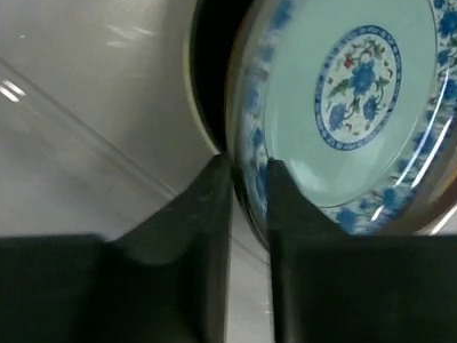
Need depth of the blue-teal patterned plate at x=350, y=88 from the camera.

19.5 cm.

Measure the sideways offset of the blue-teal patterned plate at x=350, y=88 from the jaws.

4.0 cm right.

